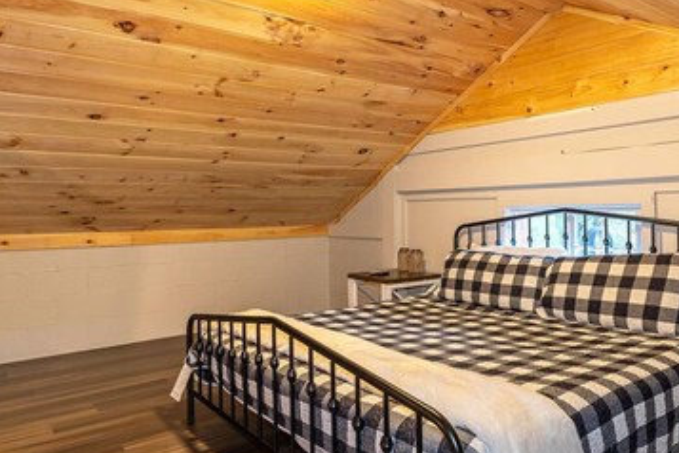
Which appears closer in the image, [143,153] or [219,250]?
[143,153]

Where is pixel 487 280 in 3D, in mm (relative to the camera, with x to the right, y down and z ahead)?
(911, 328, 3354)

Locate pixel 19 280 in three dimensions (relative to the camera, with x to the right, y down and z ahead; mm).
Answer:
(-2406, 407, 4566)

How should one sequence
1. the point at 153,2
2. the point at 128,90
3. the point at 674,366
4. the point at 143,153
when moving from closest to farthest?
1. the point at 674,366
2. the point at 153,2
3. the point at 128,90
4. the point at 143,153

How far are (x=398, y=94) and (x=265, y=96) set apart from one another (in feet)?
3.17

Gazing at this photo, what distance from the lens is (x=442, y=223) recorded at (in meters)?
4.54

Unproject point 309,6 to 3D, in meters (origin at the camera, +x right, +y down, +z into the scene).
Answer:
(-0.14, -1.10, 2.82)

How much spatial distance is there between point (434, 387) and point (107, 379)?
2.96 metres

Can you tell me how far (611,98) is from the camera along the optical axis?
321 centimetres

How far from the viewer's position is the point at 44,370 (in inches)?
170

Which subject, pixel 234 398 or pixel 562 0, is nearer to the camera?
pixel 234 398

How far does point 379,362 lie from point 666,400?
1.08 meters

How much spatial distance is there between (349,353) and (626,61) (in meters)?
2.37

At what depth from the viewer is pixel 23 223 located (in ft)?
14.3

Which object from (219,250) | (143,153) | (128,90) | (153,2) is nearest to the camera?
(153,2)

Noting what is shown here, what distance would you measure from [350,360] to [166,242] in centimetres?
351

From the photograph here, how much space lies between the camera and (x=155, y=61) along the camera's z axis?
295 centimetres

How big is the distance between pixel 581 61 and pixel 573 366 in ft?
6.93

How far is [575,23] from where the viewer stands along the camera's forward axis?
134 inches

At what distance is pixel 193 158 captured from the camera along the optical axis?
397cm

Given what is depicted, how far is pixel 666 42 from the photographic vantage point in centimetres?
293

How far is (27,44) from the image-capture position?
105 inches

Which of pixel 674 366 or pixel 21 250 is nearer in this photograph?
pixel 674 366
